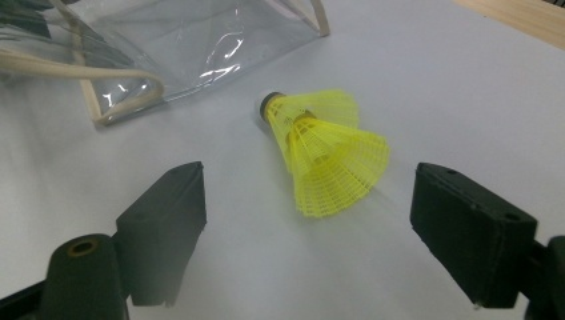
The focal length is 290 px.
[request] If you stretched a string from the spot at (448, 276) straight to the spot at (539, 266), how long would it be in meters?
[reply] Roughly 0.119 meters.
[request] Camera-to-spot at (448, 276) range in meters?
[reply] Roughly 0.167 meters.
[request] Measure how far the spot at (205, 134) and the spot at (51, 210) are from each other. Give it in meters.
[reply] Roughly 0.130 meters.
[request] what depth is the spot at (205, 134) at
Give it in meters.
[reply] Roughly 0.245 meters.
[request] If I'm looking through this camera, how far away is the spot at (229, 198) in meters?
[reply] Roughly 0.209 meters.
[request] Check which of the spot at (347, 163) and the spot at (539, 266) is farther from the camera.
[reply] The spot at (347, 163).
[request] What's the range from the camera to the spot at (155, 172) in meters?
[reply] Roughly 0.228 meters.
